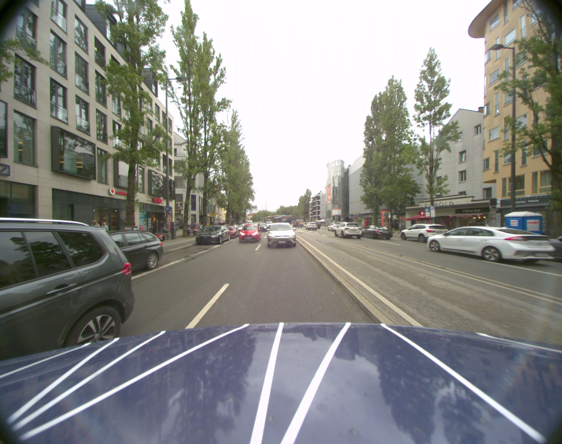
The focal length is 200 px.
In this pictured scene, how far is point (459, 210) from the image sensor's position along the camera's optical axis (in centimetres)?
2980

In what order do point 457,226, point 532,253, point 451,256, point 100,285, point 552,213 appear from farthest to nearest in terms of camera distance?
1. point 457,226
2. point 552,213
3. point 451,256
4. point 532,253
5. point 100,285

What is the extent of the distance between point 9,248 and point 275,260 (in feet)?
24.2

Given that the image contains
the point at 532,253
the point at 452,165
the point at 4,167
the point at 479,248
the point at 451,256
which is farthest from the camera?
the point at 452,165

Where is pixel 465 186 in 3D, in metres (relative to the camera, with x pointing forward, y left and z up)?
(31.51, -29.33, 6.02)

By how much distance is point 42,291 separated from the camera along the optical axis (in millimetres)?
1877

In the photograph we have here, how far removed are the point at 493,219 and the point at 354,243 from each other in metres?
24.3

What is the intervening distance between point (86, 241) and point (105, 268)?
402mm

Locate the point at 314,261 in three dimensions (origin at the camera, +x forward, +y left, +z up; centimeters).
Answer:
(803, -132, -152)

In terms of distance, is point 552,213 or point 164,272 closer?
point 164,272

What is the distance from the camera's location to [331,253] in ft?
31.8

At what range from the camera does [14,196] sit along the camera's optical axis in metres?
12.5

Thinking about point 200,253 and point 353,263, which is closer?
point 353,263

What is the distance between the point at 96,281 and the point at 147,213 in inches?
1075

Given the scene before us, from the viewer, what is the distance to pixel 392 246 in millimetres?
13775

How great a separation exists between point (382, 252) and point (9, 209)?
68.8 feet

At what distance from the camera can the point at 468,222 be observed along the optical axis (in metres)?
30.5

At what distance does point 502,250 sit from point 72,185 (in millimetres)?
26018

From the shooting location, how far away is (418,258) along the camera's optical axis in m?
9.16

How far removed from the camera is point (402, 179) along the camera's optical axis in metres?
29.2

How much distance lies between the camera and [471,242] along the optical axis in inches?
345

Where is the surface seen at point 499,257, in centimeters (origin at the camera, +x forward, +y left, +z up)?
(771, -849, -129)

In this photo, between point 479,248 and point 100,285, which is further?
point 479,248
